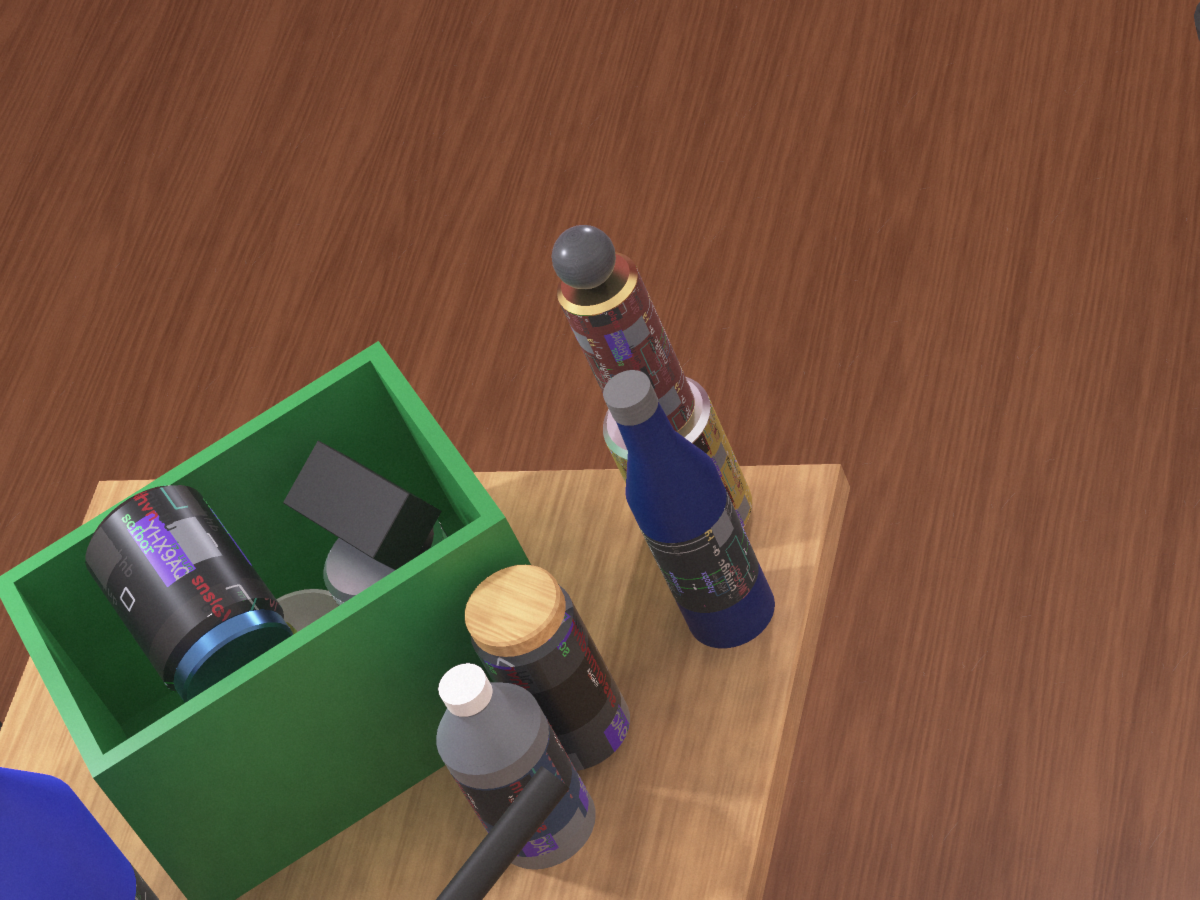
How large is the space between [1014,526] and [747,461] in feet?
1.04

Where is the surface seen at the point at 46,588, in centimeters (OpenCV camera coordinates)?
(-36.6, 9.2, 203.2)

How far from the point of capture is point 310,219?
3724 millimetres

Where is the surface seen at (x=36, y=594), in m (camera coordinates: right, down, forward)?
(-0.373, 0.096, 2.031)

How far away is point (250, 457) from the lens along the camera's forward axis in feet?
6.71

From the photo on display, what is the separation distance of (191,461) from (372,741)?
226 mm

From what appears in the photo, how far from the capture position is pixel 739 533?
1.96m

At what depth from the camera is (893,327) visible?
3313 millimetres

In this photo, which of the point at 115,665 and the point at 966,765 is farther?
the point at 966,765

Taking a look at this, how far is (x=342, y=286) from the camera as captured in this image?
11.908ft

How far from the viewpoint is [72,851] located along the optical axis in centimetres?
177.2

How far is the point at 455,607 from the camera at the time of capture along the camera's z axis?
194.3 cm

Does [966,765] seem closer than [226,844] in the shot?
No

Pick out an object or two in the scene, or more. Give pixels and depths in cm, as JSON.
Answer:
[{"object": "jar", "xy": [183, 588], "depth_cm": 191.8}]

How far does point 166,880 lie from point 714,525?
0.44 metres

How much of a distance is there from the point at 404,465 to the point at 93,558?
251mm

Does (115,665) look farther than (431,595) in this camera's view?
Yes

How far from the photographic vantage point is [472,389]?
3453 millimetres
